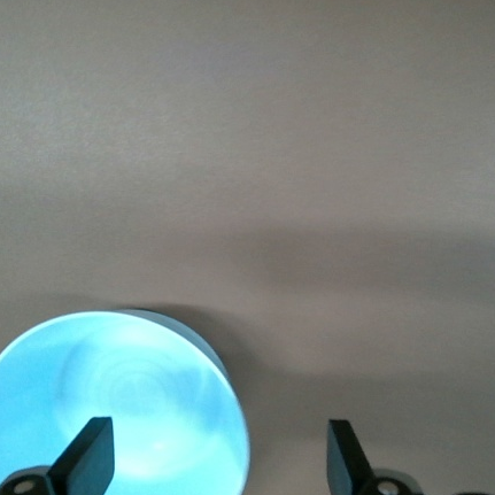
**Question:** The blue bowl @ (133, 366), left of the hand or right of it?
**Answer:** Left.

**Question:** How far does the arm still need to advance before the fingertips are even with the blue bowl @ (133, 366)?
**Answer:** About 62 mm.

